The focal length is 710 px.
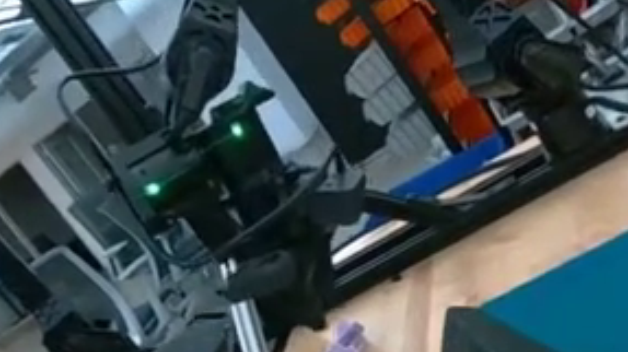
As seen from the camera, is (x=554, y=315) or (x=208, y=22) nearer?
(x=554, y=315)

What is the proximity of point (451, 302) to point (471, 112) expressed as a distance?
89.01 inches

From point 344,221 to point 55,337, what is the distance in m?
0.449

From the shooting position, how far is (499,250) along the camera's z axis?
25.97 inches

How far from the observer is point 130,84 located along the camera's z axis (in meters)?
0.754

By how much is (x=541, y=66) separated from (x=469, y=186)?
200 millimetres

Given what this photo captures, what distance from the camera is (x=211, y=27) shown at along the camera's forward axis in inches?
22.66

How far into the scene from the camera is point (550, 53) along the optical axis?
0.663 metres

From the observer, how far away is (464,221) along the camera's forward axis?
28.76 inches

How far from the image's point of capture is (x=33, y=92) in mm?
4517

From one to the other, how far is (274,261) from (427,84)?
2.335 meters

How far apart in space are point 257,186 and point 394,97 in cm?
238.9

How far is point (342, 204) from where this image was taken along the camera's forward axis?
0.597m

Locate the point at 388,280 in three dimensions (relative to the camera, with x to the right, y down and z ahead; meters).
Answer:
(0.079, 0.114, 0.762)

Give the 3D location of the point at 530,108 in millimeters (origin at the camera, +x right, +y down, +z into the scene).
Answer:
(205, -63, 694)

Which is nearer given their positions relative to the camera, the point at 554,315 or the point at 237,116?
the point at 554,315

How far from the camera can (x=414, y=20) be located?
272.8 centimetres

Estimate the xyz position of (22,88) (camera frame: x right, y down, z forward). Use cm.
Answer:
(-188.4, -56.4, 449.0)

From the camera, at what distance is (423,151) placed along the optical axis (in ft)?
10.203

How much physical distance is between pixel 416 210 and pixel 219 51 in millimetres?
281
